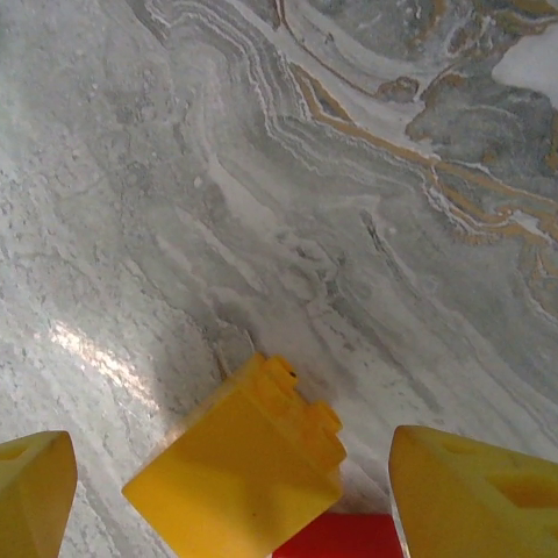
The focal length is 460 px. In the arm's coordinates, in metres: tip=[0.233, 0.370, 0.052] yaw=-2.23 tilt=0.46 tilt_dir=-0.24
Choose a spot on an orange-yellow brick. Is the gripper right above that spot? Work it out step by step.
Orange-yellow brick: pixel (245, 476)
Where the gripper would land: (235, 446)
Offset right in the picture ≈ 0.002 m
Offset up in the picture ≈ -0.006 m
Picture right, in the arm's axes = (cos(yaw), sin(yaw)) = (cos(-2.23), sin(-2.23)) = (-0.612, -0.790)
Picture up, in the arm's axes = (-sin(yaw), cos(yaw)) = (0.790, -0.612)
Move = offset right × picture right + offset up × picture up = 0.002 × (-0.612, -0.790) + (-0.006) × (0.790, -0.612) = (-0.006, 0.002) m
New position = tip + move = (0.233, 0.370) + (-0.006, 0.002) = (0.227, 0.372) m
Length of the move = √((-0.006)² + 0.002²) = 0.006 m
Lined up (within 0.02 m)? 0.006 < 0.02, so yes
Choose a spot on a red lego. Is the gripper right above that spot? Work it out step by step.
Red lego: pixel (336, 535)
Where the gripper would land: (235, 446)
Offset right in the picture ≈ 0.022 m
Offset up in the picture ≈ -0.033 m
Picture right, in the arm's axes = (cos(yaw), sin(yaw)) = (cos(-2.23), sin(-2.23)) = (-0.612, -0.790)
Picture up, in the arm's axes = (-sin(yaw), cos(yaw)) = (0.790, -0.612)
Move = offset right × picture right + offset up × picture up = 0.022 × (-0.612, -0.790) + (-0.033) × (0.790, -0.612) = (-0.040, 0.003) m
New position = tip + move = (0.233, 0.370) + (-0.040, 0.003) = (0.193, 0.373) m
Length of the move = √((-0.040)² + 0.003²) = 0.040 m
Lined up (within 0.02 m)? 0.040 ≥ 0.02, so no
